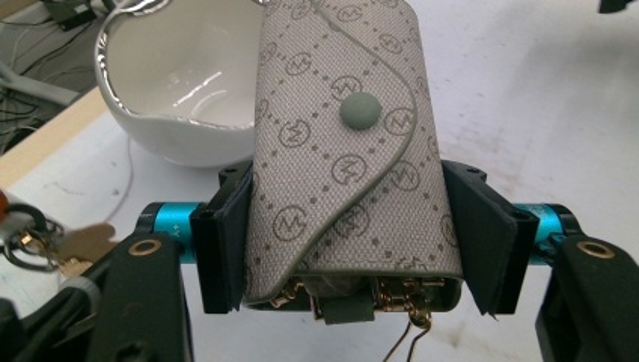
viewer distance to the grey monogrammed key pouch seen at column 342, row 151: 7.5 cm
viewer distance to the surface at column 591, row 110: 27.1 cm
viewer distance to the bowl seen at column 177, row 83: 26.3 cm
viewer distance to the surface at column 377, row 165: 7.3 cm
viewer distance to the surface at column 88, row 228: 17.6 cm
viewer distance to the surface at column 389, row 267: 6.8 cm
